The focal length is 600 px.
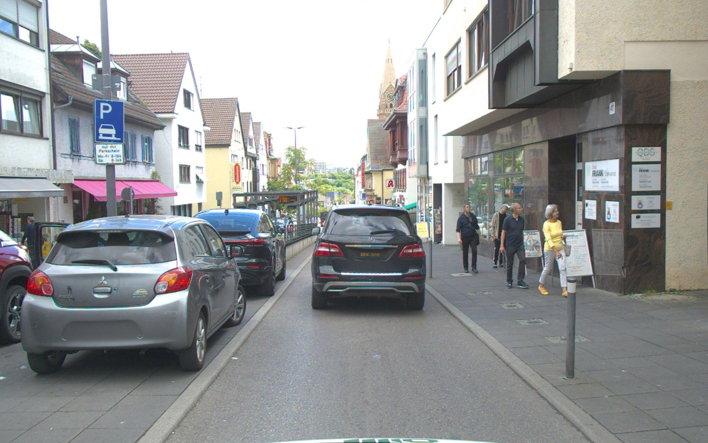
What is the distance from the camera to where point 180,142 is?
42732mm

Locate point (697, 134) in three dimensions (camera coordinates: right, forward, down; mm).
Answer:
(5806, 10233, -1369)

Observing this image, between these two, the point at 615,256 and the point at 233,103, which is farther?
the point at 233,103

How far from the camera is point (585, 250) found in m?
11.5

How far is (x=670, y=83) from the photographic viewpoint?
395 inches

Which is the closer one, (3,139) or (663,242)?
(663,242)

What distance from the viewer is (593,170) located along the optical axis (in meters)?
11.6

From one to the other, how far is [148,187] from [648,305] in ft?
99.2

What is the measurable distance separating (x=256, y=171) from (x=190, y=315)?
72.8 meters

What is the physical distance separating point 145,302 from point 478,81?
14.0m

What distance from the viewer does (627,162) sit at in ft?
33.5

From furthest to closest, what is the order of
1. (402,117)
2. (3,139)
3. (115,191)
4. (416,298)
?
(402,117) > (115,191) > (3,139) > (416,298)

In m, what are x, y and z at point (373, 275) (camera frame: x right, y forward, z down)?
(0.21, 9.17, 0.85)

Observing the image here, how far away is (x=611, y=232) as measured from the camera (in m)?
11.5

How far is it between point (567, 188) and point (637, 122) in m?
4.05

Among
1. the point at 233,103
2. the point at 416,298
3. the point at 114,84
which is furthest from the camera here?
the point at 233,103

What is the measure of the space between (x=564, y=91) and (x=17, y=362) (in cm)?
1083

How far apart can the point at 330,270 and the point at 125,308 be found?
420 centimetres

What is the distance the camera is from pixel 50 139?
2460cm

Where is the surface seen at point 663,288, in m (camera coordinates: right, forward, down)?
(5.26, 10.31, 1.17)

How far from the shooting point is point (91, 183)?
89.7ft

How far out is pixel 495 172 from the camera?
19.0m

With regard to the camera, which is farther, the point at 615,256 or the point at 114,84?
the point at 114,84
